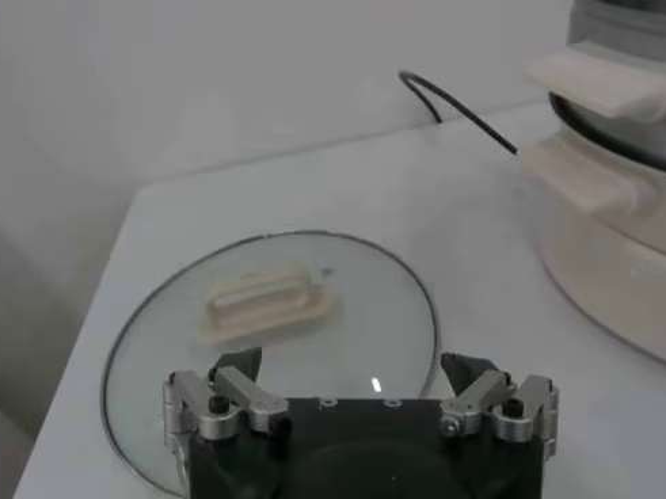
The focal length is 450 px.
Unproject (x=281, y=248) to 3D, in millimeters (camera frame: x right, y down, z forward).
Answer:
(-54, -1, 465)

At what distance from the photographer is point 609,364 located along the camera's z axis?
0.32 m

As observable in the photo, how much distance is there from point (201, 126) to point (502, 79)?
44.2cm

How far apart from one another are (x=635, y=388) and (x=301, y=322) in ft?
0.82

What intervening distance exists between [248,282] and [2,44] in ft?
1.50

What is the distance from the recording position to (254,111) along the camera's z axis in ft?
2.03

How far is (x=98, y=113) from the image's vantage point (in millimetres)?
581

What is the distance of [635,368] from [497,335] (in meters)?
0.10

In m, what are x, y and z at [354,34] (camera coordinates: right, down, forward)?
(0.028, -0.281, 0.583)

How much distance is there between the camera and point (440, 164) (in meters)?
0.58

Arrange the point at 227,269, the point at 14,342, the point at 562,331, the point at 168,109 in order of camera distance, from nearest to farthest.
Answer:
the point at 562,331, the point at 227,269, the point at 168,109, the point at 14,342

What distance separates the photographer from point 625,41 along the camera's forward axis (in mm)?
244

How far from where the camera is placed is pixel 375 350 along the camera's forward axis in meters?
0.35

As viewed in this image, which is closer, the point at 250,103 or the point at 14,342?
the point at 250,103

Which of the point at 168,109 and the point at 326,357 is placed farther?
the point at 168,109

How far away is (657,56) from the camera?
0.23m

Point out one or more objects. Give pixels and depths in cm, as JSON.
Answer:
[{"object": "lid", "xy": [273, 326], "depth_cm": 35.2}, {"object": "steamer", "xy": [653, 204], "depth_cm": 25.8}]

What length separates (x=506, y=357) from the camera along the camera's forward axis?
338mm
